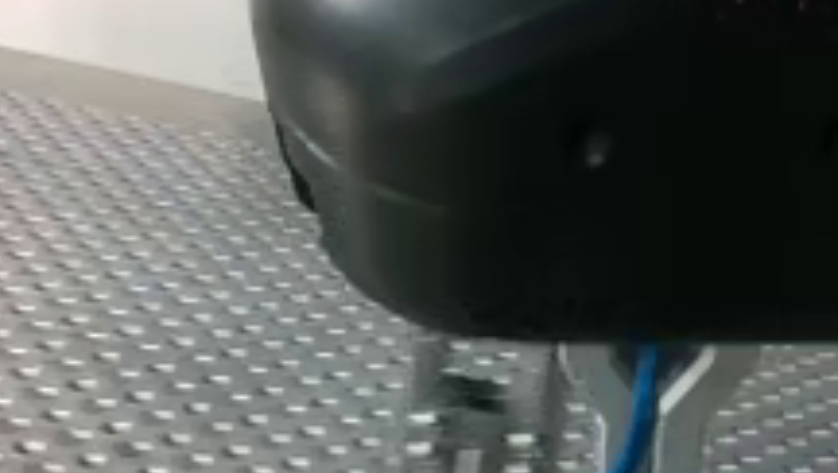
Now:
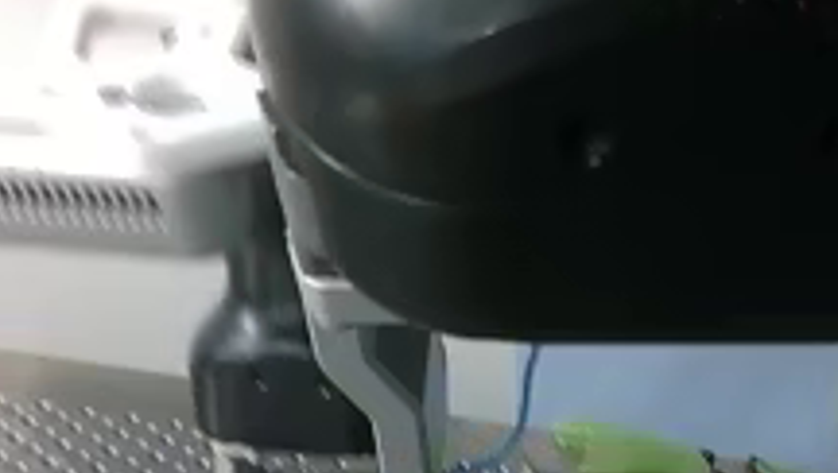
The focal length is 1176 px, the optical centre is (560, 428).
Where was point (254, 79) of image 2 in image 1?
out of view
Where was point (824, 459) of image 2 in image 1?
out of view
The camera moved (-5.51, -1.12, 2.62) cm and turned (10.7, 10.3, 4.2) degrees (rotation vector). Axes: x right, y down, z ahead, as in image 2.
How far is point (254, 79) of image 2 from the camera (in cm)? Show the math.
Match in image 1: out of view, so can't triangulate
Depth ≈ 23.2 cm
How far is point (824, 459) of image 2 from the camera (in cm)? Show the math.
Match in image 1: out of view, so can't triangulate
Depth ≈ 73.6 cm
